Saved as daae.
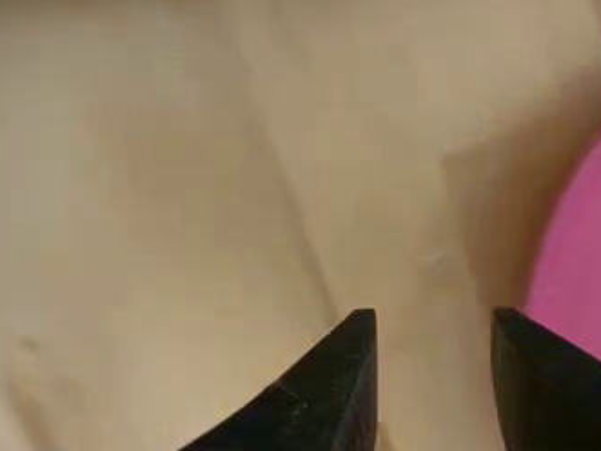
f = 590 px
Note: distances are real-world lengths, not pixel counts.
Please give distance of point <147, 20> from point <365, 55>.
Straight line: 5.9 centimeters.
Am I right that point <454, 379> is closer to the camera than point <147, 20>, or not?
No
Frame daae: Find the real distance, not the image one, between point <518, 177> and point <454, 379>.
~6.9 centimeters
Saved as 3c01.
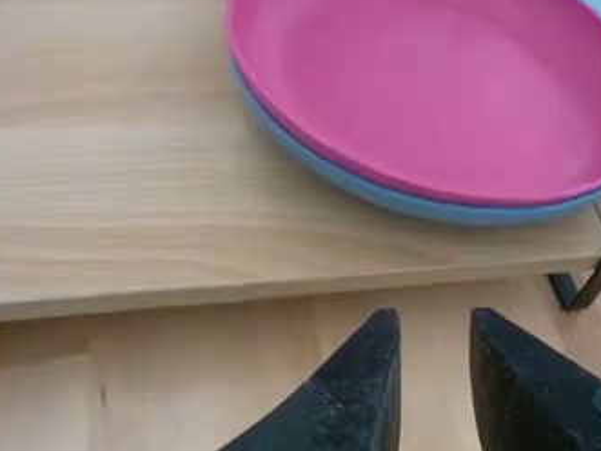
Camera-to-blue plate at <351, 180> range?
It's roughly 21.4 centimeters from the lens.
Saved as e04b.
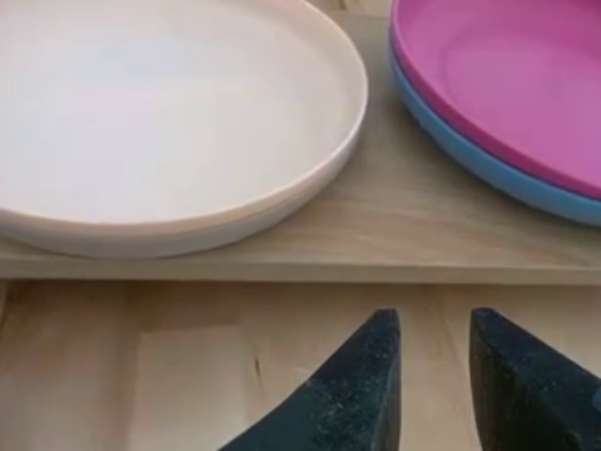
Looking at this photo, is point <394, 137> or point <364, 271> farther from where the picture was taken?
Probably point <394, 137>.
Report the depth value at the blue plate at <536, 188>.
Estimated at 21.9 centimeters.
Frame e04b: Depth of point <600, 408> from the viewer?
Around 6.4 centimeters.
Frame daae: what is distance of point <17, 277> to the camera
It's roughly 16.7 centimeters from the lens.
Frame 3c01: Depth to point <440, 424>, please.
It's roughly 23.4 centimeters from the lens.
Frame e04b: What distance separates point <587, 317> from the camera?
Roughly 27.1 centimeters from the viewpoint.
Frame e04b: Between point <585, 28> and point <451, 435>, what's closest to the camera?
Looks like point <451, 435>.
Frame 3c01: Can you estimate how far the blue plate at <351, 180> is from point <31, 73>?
Around 16.6 centimeters, point to point.
